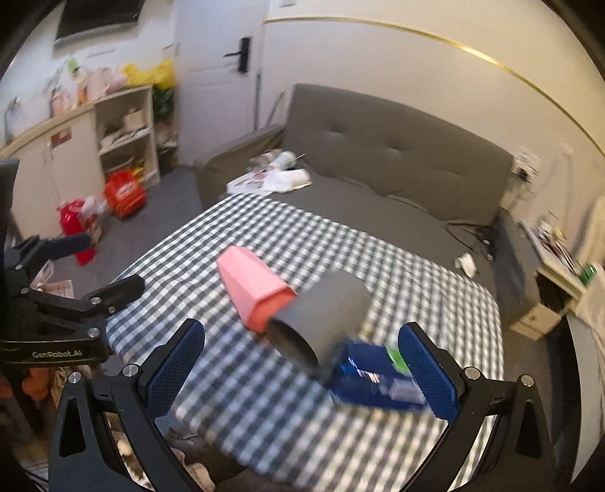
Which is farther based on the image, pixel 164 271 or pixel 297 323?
pixel 164 271

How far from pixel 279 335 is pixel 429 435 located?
0.687 feet

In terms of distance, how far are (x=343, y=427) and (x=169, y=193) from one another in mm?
1746

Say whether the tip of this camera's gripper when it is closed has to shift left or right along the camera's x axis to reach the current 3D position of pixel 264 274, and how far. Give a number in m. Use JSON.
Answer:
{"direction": "left", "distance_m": 0.041}

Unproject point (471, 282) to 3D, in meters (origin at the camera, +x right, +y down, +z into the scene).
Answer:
(0.320, 0.053, 0.356)

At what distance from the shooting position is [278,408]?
0.635 ft

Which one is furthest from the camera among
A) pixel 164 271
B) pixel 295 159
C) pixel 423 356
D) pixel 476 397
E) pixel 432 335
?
pixel 295 159

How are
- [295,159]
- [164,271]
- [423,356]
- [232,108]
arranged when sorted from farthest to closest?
1. [232,108]
2. [295,159]
3. [164,271]
4. [423,356]

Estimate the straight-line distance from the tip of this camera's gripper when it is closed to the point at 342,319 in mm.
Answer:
92

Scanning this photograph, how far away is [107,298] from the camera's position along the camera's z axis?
0.342 feet

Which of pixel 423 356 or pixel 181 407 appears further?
pixel 181 407

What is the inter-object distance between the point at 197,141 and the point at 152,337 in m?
1.83

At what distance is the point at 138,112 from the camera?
1155mm

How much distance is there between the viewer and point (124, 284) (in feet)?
0.41

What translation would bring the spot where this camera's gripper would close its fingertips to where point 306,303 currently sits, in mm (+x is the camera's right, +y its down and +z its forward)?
(3, 10, 90)

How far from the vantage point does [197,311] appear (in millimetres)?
263

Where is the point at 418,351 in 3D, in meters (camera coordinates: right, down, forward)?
(0.050, 0.041, 0.086)

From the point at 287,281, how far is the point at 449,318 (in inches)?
9.88

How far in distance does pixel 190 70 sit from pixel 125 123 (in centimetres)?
63.2

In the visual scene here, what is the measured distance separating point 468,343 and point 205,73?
1.96 metres

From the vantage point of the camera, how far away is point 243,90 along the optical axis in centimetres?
118.4

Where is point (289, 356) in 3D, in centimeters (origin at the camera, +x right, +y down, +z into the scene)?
(-1.5, 11.0, 23.5)

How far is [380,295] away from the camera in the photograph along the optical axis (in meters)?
0.32

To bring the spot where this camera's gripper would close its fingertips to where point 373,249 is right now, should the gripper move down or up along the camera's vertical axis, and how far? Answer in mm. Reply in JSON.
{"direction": "up", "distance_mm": 46}

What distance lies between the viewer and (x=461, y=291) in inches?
13.28

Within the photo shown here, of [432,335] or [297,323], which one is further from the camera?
[432,335]

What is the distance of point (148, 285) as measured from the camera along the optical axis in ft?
0.91
